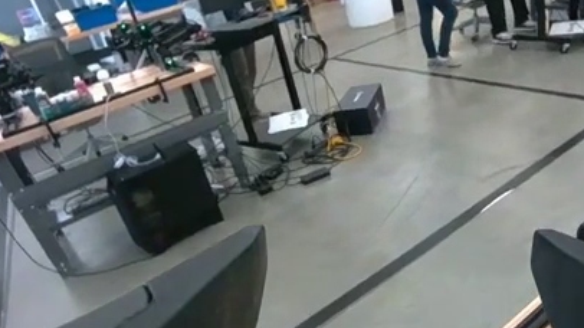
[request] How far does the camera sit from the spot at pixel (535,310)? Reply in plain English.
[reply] In camera coordinates, the spot at pixel (535,310) has a depth of 60.5 cm.
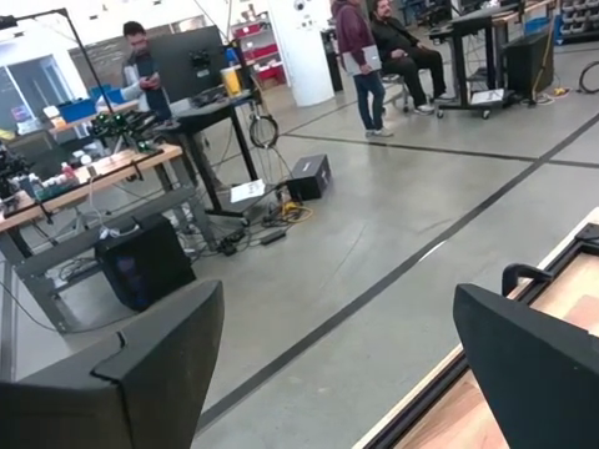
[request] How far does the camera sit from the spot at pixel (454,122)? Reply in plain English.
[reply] In camera coordinates, the spot at pixel (454,122) has a depth of 423.2 cm.
